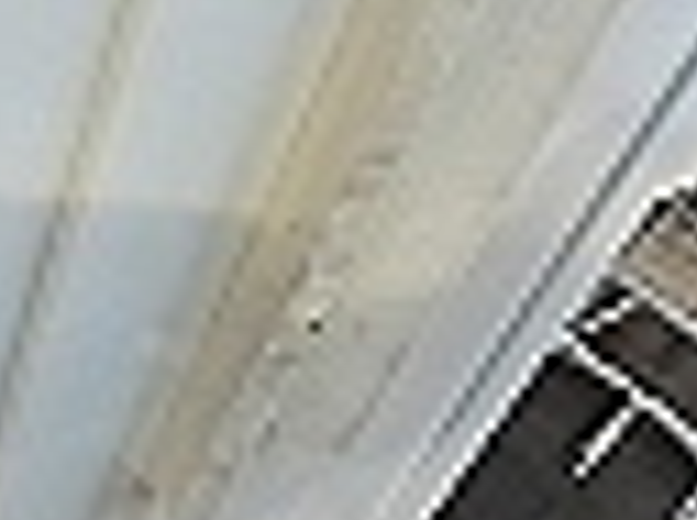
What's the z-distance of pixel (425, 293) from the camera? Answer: 33.0 cm, roughly.
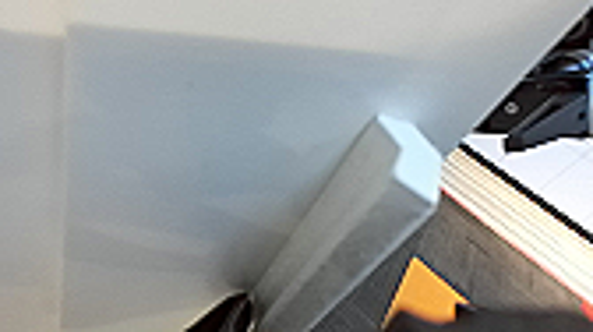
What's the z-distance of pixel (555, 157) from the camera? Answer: 301.5 cm, roughly.
